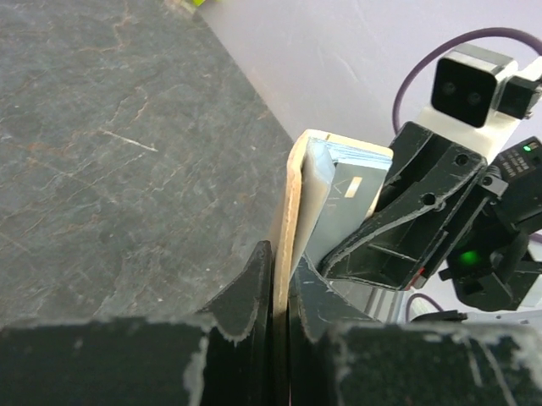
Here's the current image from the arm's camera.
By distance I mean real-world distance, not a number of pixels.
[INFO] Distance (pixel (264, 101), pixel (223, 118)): 17.4 cm
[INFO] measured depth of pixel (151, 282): 35.1 cm
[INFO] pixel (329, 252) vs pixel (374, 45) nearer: pixel (329, 252)
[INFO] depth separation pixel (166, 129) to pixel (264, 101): 26.2 cm
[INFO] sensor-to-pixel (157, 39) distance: 57.5 cm
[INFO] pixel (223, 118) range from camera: 59.6 cm
